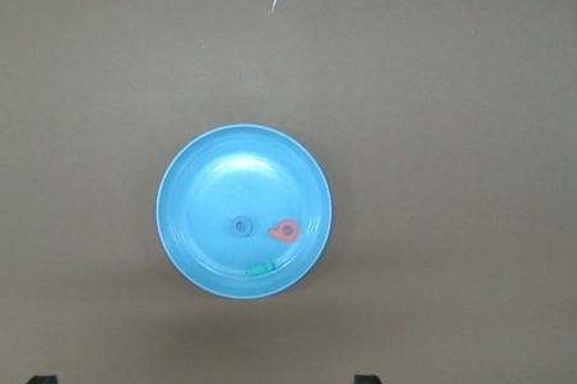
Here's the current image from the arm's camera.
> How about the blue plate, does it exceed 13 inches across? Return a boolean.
false
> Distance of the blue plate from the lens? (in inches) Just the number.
22.9
